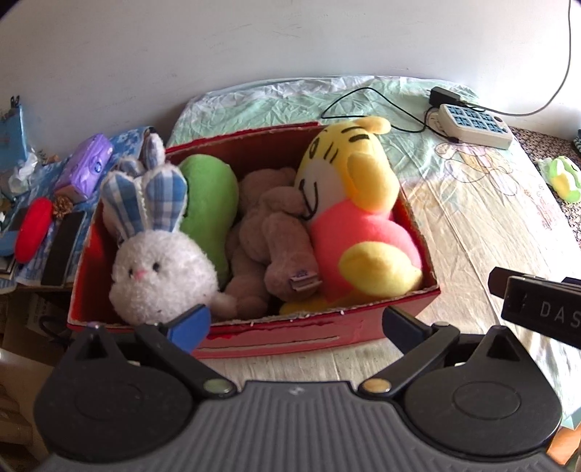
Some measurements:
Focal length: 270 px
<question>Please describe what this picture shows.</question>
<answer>A black gripper is positioned before an open red box of colourful plush toys on a cloth-covered table, with a white device with buttons behind it and assorted items to the left.</answer>
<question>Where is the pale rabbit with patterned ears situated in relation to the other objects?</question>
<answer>The rabbit is in the red box, next to the green plush toy.</answer>
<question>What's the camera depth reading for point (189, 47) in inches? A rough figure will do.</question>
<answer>The depth is 19 inches.</answer>
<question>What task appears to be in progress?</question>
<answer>Handling or sorting soft toys</answer>
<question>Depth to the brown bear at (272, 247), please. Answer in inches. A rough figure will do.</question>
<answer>9 inches or so.</answer>
